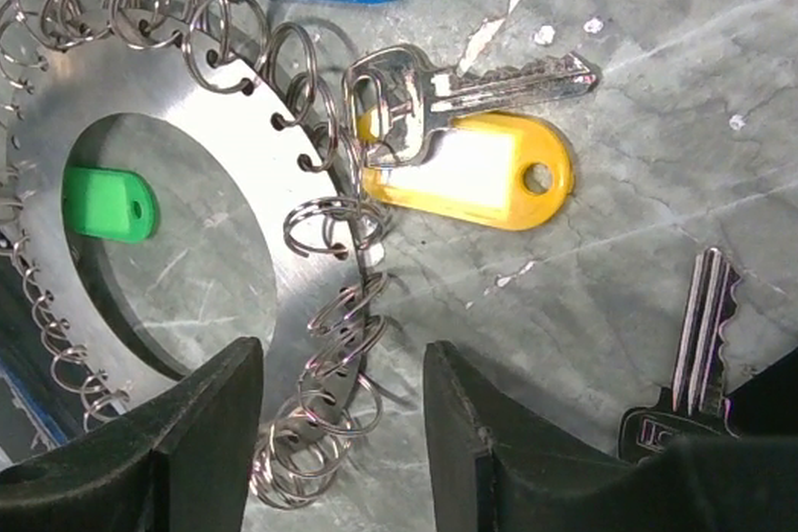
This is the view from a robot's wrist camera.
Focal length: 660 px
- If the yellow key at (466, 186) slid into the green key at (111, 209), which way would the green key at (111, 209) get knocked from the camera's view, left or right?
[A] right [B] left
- B
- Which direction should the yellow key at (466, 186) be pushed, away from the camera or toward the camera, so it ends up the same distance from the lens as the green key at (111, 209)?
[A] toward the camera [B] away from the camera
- B
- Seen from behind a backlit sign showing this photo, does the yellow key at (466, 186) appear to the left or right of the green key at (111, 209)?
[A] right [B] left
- B
